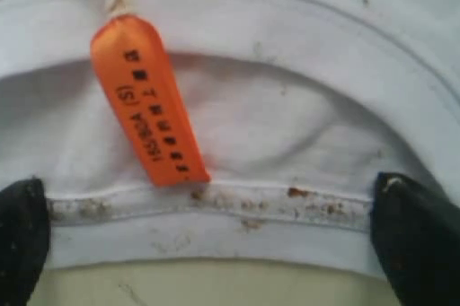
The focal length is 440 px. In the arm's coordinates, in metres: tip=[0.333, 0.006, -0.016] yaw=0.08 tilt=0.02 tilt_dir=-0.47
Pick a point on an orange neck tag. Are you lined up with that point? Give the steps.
Orange neck tag: pixel (146, 103)
Where the gripper would land: (208, 202)
Offset right in the image ≈ -0.014 m
Offset up in the image ≈ 0.035 m
Image right, in the arm's axes = (cos(yaw), sin(yaw)) = (cos(0.08), sin(0.08)) = (0.997, 0.080)
Image up, in the arm's axes = (-sin(yaw), cos(yaw)) = (-0.080, 0.997)
Move = offset right × image right + offset up × image up = -0.014 × (0.997, 0.080) + 0.035 × (-0.080, 0.997) = (-0.017, 0.034) m
New position = tip + move = (0.333, 0.006) + (-0.017, 0.034) = (0.316, 0.040) m
Distance to move = √((-0.017)² + 0.034²) = 0.038 m
Lined up (within 0.02 m)? 0.038 ≥ 0.02, so no
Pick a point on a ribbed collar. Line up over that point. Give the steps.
Ribbed collar: pixel (214, 222)
Where the gripper would land: (208, 202)
Offset right in the image ≈ 0.001 m
Offset up in the image ≈ -0.007 m
Image right, in the arm's axes = (cos(yaw), sin(yaw)) = (cos(0.08), sin(0.08)) = (0.997, 0.080)
Image up, in the arm's axes = (-sin(yaw), cos(yaw)) = (-0.080, 0.997)
Move = offset right × image right + offset up × image up = 0.001 × (0.997, 0.080) + (-0.007) × (-0.080, 0.997) = (0.002, -0.007) m
New position = tip + move = (0.333, 0.006) + (0.002, -0.007) = (0.335, -0.001) m
Distance to move = √(0.002² + (-0.007)²) = 0.007 m
Lined up before the move (within 0.02 m)? 0.007 < 0.02, so yes
